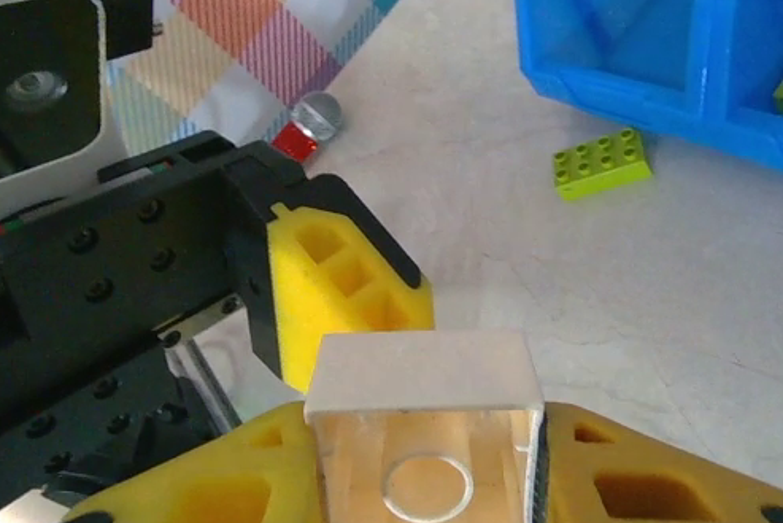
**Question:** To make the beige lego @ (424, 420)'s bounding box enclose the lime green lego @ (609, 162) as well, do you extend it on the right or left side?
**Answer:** right

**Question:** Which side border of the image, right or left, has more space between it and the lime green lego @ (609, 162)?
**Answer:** left

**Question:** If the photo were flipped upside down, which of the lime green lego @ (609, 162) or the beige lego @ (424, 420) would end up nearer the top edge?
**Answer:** the beige lego

